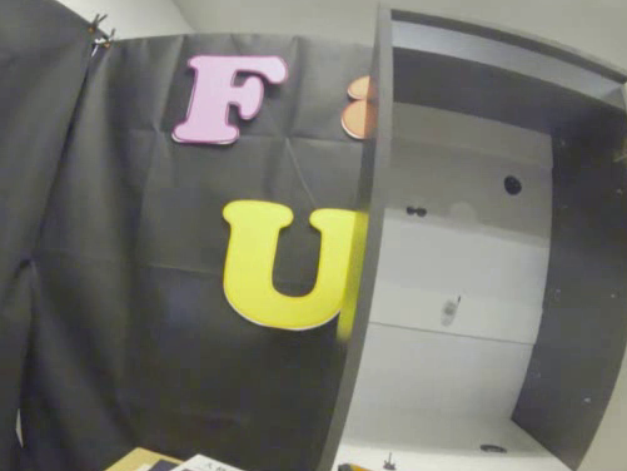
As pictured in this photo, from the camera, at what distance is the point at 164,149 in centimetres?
100.8

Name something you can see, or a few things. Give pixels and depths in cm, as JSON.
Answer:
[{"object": "dark cabinet", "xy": [572, 241], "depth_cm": 65.3}]

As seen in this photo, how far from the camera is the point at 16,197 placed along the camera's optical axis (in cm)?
83.5

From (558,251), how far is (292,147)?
0.701 metres

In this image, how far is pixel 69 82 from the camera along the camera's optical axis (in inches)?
39.41

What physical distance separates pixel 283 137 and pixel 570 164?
708mm

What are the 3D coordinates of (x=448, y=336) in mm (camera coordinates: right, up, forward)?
(253, -199, 681)

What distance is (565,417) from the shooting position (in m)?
0.521

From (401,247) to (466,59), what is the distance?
0.386 meters

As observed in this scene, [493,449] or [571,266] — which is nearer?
[493,449]

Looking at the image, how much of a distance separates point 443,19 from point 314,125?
59.4 cm

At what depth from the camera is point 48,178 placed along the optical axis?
3.080 ft

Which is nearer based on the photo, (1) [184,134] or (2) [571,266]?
(2) [571,266]

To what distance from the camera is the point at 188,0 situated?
2.096 metres

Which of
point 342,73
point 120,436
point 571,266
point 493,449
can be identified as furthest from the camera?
point 342,73

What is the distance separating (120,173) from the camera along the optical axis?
979mm

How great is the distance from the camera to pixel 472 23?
491 mm

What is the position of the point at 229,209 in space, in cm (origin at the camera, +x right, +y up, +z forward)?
(-20.4, 7.3, 96.6)
